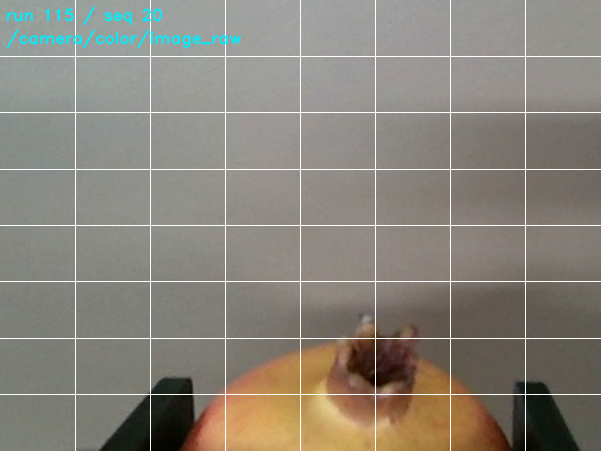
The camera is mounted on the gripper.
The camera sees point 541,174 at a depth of 0.200 m.
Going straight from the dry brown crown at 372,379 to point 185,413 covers 0.052 m.
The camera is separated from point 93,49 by 0.231 m.
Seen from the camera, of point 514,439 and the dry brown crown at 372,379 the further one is point 514,439.
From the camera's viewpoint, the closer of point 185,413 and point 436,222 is point 185,413.
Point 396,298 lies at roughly 0.224 m from the camera.
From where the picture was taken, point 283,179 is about 0.225 m away.
